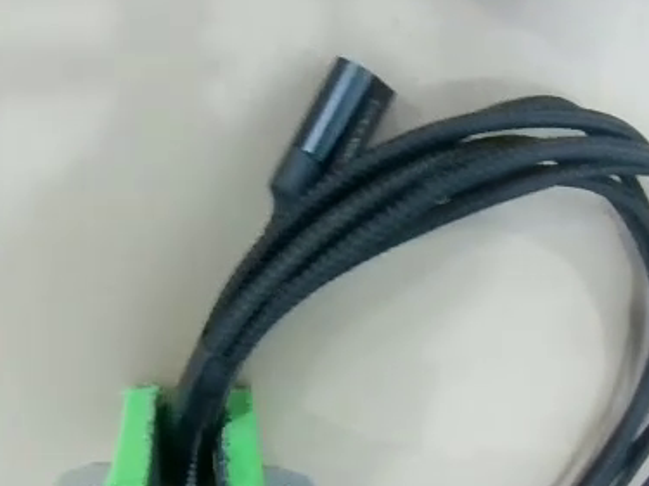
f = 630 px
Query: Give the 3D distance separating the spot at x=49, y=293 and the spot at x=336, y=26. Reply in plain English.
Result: The distance of the spot at x=49, y=293 from the spot at x=336, y=26 is about 88 mm.
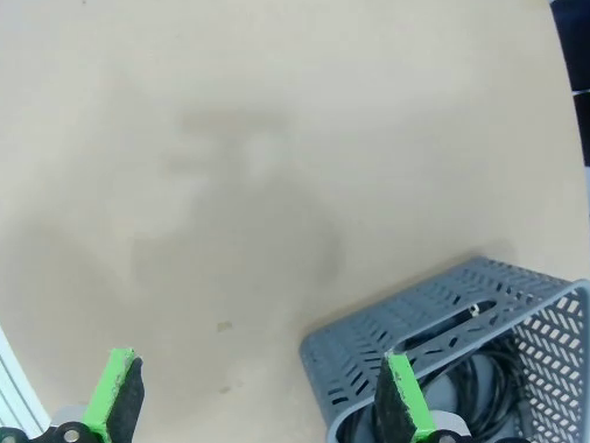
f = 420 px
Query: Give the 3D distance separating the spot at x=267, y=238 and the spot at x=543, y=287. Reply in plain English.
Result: The distance of the spot at x=267, y=238 from the spot at x=543, y=287 is about 210 mm.
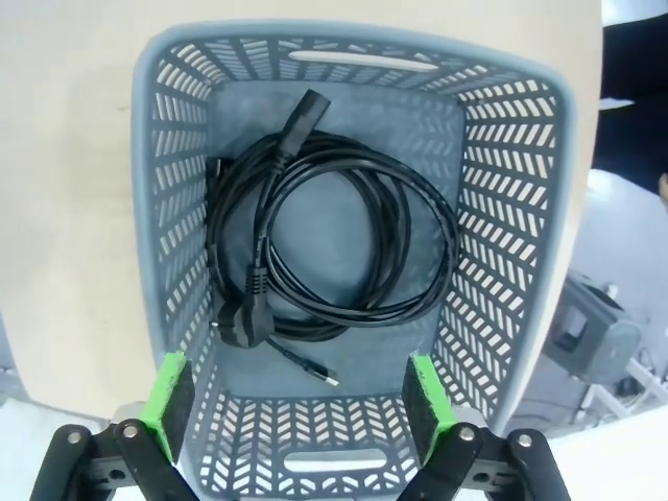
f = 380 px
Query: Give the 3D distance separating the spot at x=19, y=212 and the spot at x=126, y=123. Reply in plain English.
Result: The distance of the spot at x=19, y=212 from the spot at x=126, y=123 is about 140 mm.
